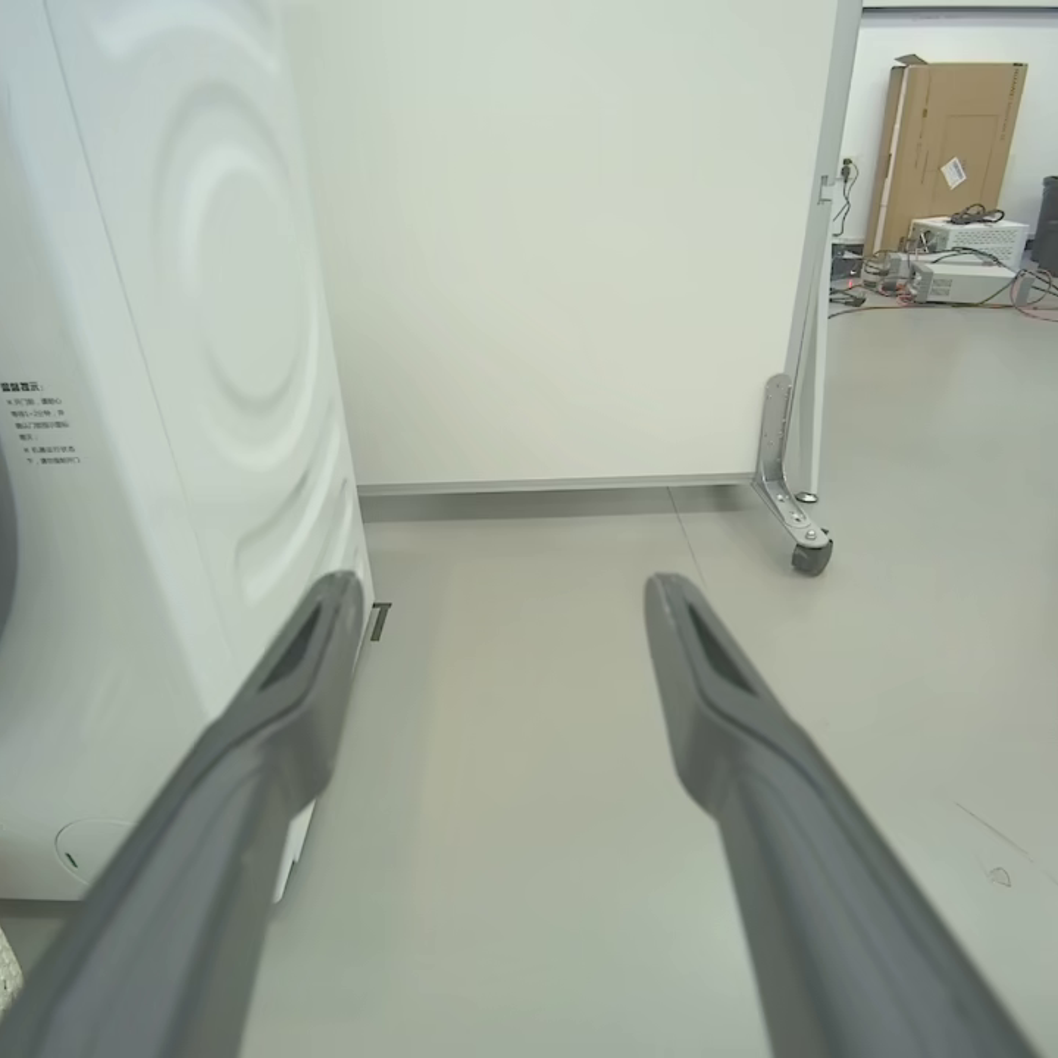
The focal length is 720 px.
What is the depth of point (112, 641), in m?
0.430
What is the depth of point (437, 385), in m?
1.002
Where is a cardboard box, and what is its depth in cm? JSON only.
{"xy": [955, 100], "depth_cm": 237.6}
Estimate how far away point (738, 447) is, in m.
1.042
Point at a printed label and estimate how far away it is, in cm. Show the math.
Pixel: (36, 406)
Edge pixels: (29, 381), (52, 466)
Size in pixels = √((52 - 29)² + (466 - 381)²) = 88 px
Real size ≈ 4.3 cm
Distance from the camera = focal length × real size / size in pixels = 720 × 4.3 / 88 = 35.2 cm
